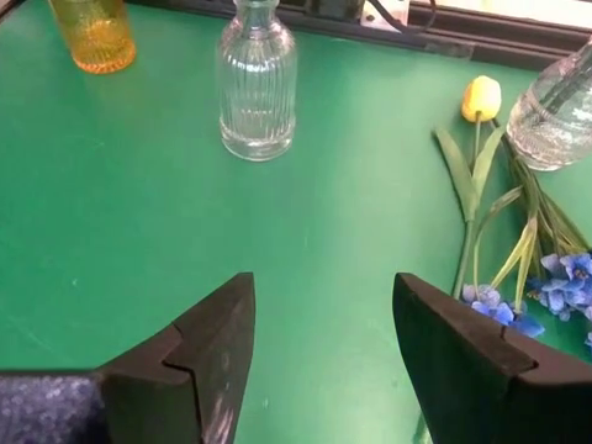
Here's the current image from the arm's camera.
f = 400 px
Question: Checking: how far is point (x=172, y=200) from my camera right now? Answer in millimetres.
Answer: roughly 322 millimetres

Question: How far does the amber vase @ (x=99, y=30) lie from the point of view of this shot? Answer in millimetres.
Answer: roughly 367 millimetres

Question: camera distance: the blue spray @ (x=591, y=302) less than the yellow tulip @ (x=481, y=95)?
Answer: yep

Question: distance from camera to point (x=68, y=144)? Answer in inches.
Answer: roughly 13.7 inches

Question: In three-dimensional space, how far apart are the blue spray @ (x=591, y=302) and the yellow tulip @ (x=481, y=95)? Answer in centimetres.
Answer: roughly 20.6 centimetres

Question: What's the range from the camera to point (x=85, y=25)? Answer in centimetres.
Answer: roughly 35.9 centimetres

